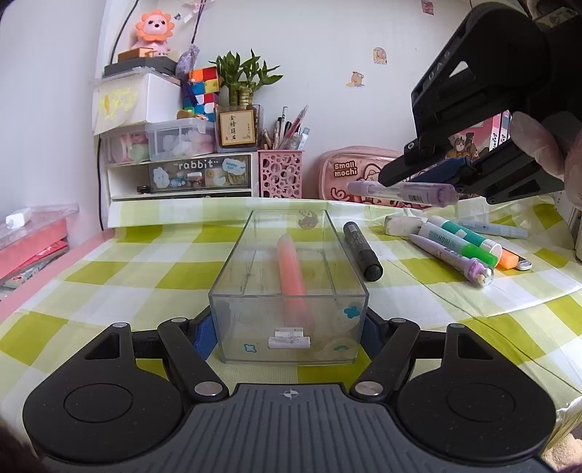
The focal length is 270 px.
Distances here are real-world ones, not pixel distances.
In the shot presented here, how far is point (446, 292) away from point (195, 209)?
0.960 ft

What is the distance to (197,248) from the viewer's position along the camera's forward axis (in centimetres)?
28.6

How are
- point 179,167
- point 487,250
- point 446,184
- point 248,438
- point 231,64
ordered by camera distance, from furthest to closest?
point 231,64, point 179,167, point 487,250, point 446,184, point 248,438

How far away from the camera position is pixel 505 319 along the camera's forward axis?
5.90 inches

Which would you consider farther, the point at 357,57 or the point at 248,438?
the point at 357,57

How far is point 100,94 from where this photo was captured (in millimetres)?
258

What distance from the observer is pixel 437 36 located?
1.285 feet

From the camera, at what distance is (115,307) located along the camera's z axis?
0.171 m

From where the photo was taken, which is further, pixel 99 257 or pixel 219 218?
pixel 219 218

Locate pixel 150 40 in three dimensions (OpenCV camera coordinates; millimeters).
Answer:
(-237, -345, 314)

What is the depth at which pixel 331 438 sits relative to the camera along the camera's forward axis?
0.043m

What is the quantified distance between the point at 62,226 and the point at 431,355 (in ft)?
2.184

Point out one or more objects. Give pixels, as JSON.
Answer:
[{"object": "pink highlighter", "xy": [291, 269]}, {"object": "clear rectangular plastic box", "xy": [233, 254]}]

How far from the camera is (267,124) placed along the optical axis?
463mm

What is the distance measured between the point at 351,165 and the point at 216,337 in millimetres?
360

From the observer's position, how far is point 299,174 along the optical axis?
1.431 ft

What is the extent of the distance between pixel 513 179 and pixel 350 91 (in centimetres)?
40.9

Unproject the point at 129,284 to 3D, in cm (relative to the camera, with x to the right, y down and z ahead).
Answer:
(-14.0, 3.5, 20.6)
